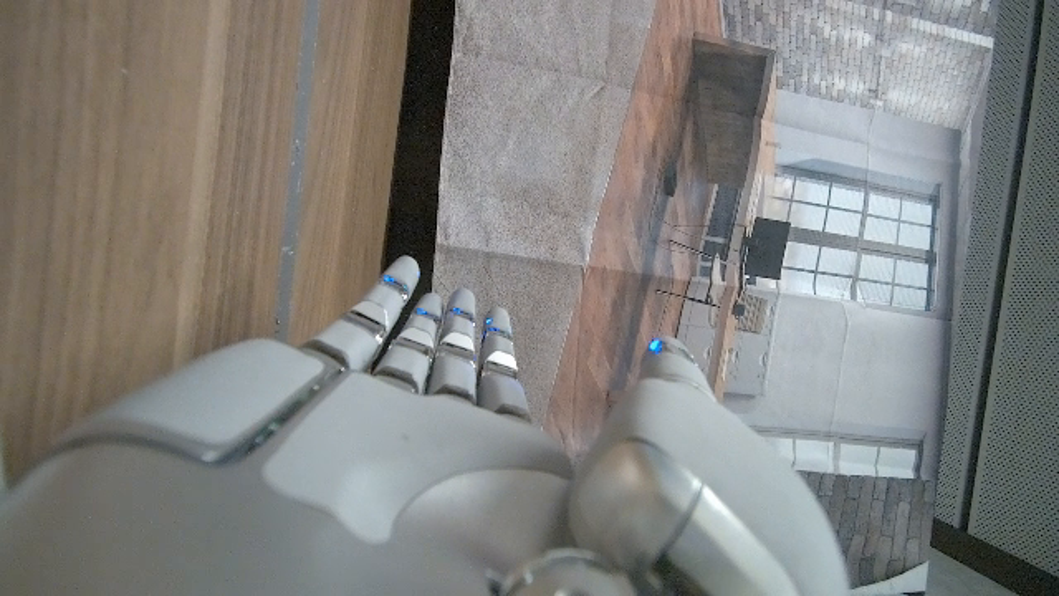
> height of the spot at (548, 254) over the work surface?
It's 211mm up.
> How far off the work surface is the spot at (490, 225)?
It's 133mm up.
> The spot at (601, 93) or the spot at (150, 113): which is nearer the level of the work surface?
It's the spot at (150, 113).
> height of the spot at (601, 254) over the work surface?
It's 283mm up.
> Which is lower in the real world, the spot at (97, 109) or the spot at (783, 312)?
The spot at (97, 109) is lower.
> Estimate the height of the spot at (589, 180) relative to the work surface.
Its height is 254mm.
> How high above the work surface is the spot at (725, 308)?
Its height is 472mm.
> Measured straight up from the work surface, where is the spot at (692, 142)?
It's 389mm up.
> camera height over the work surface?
It's 125mm up.
